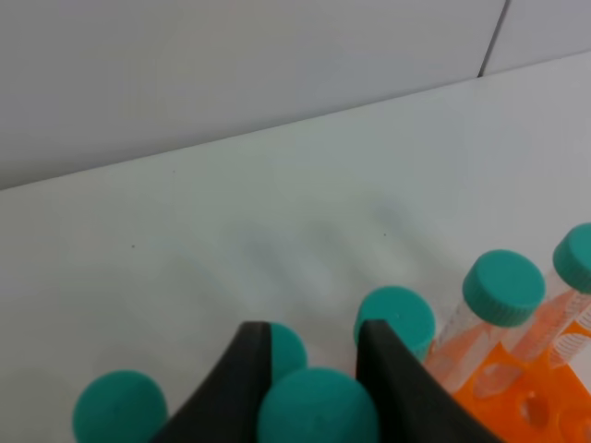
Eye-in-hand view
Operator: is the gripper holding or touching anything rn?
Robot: It appears to have a teal-topped item between its dark fingers.
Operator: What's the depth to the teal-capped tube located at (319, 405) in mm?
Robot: Around 98 mm.
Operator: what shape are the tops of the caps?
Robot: Round
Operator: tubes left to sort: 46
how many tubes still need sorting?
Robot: 46 tubes
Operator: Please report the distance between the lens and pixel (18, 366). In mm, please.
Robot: Around 240 mm.
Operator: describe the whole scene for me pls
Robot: Several teal-capped items sit along the bottom and right of the view, with clear tubes visible under the caps on the right in something orange. Two dark, blurry gripper fingers reach in from the bottom. Behind them is a plain pale surface that meets a greyish wall-like area at the top.
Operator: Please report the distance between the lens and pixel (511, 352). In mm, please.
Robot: Around 216 mm.
